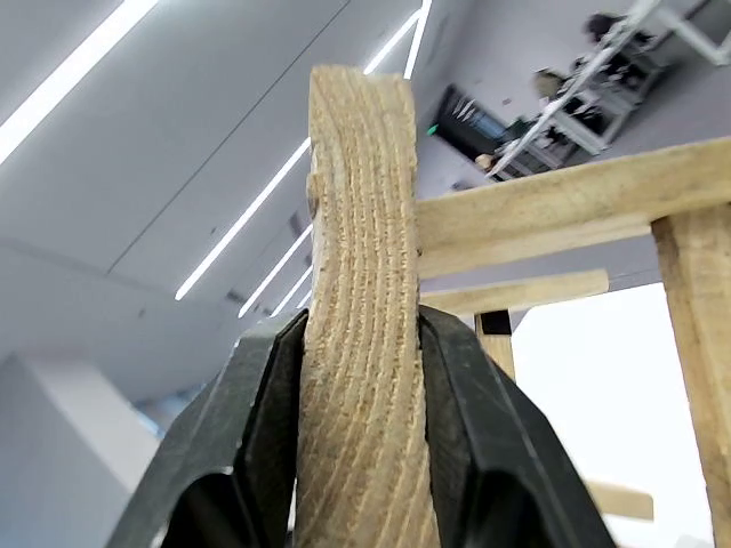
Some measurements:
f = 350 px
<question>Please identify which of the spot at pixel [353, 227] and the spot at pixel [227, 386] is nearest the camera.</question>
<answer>spot at pixel [227, 386]</answer>
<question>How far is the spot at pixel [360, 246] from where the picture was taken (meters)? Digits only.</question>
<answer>0.090</answer>
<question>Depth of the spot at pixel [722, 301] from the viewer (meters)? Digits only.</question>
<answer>0.109</answer>
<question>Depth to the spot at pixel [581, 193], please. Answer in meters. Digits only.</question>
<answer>0.106</answer>
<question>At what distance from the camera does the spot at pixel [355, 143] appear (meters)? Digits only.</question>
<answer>0.100</answer>
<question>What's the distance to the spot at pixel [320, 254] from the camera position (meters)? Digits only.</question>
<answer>0.093</answer>
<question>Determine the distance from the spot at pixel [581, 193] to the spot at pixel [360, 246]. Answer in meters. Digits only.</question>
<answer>0.071</answer>
